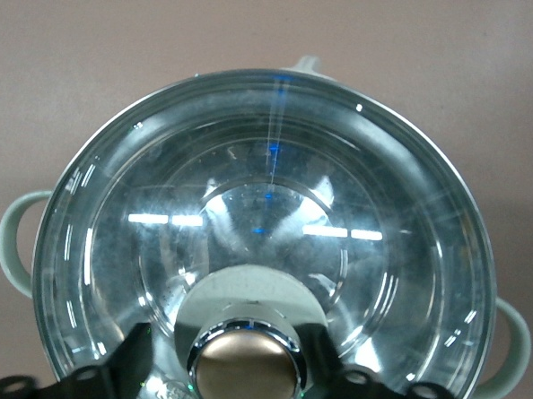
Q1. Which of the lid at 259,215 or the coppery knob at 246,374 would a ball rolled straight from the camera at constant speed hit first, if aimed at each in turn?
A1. the coppery knob

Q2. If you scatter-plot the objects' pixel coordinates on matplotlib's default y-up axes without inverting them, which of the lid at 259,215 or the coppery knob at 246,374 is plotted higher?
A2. the coppery knob

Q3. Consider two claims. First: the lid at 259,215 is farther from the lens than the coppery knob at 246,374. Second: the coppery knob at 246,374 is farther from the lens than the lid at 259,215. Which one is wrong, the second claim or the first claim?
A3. the second claim

